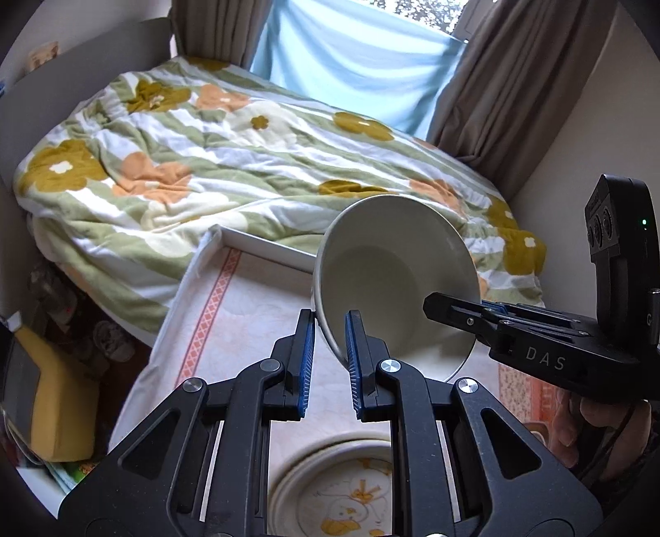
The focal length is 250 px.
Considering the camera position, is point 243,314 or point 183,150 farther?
point 183,150

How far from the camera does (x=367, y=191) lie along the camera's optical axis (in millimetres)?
656

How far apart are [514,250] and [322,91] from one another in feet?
3.90

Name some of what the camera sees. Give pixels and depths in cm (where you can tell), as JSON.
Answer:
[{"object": "plate", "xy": [342, 492]}, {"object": "cloth-covered bench", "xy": [247, 322], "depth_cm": 27.8}, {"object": "bed", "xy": [206, 165], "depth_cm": 65.7}, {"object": "white bowl", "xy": [392, 289], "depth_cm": 18.0}]

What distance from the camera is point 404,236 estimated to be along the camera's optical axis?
169 millimetres

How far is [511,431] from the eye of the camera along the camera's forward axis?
0.04 metres

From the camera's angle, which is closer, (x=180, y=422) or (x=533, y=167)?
(x=180, y=422)

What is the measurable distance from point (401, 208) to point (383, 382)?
110mm

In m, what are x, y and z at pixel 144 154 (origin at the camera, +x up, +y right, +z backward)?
(0.292, -0.559, -0.573)

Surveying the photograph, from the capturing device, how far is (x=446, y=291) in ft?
0.54

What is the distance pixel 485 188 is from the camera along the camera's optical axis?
1.04 meters

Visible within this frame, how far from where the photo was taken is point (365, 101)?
1.20m

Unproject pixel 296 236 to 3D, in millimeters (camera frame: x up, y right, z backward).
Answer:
(38, -81, -591)

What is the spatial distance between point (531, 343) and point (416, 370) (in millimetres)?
58

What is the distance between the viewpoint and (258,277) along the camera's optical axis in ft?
1.03

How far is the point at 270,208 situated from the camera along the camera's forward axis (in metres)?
0.58

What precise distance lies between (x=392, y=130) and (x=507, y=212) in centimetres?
64.4
